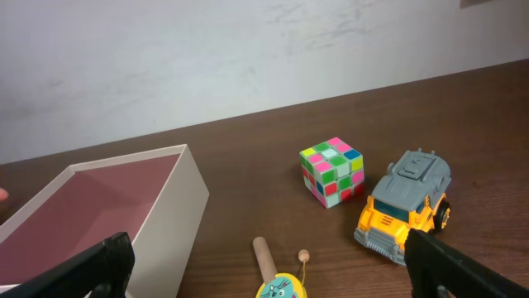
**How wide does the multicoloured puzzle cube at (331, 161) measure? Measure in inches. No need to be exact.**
3

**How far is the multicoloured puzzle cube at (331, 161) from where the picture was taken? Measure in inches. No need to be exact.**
12

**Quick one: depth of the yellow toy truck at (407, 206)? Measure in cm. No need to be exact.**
22

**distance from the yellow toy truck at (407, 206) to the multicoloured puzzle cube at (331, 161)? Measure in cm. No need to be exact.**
10

